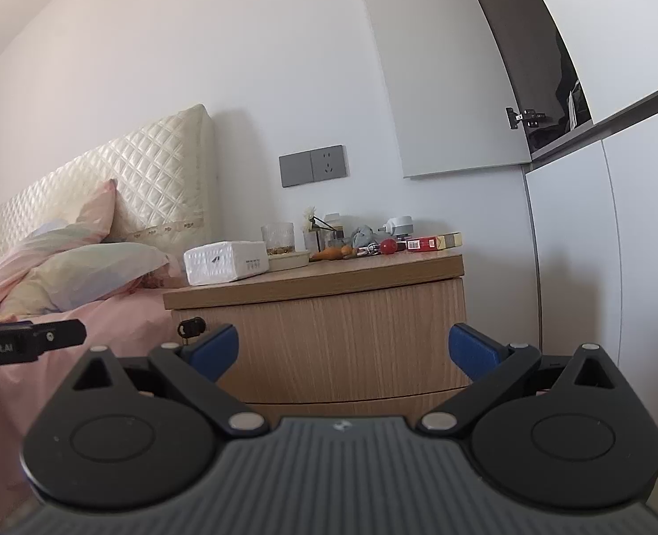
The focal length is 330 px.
Q1. Looking at this photo, is the spot at (441, 245) or the spot at (201, 47) farther from where the picture was taken?
A) the spot at (201, 47) B) the spot at (441, 245)
A1. A)

Q2. What distance is the spot at (129, 201) from the camera at?
A) 1649 millimeters B) 797 millimeters
A2. B)

Q3. How far is the spot at (84, 363) from me, looking through this camera?
A) 69 millimeters B) 114 millimeters
A3. A)

Q4. Work out how far the spot at (119, 233) is from the camera's viewpoint.
A) 1601 millimeters B) 801 millimeters C) 1133 millimeters D) 2262 millimeters
A4. B)

Q5. Is the spot at (139, 237) nearer than 1000 millimeters to the camera or not?
A) No B) Yes
A5. B)

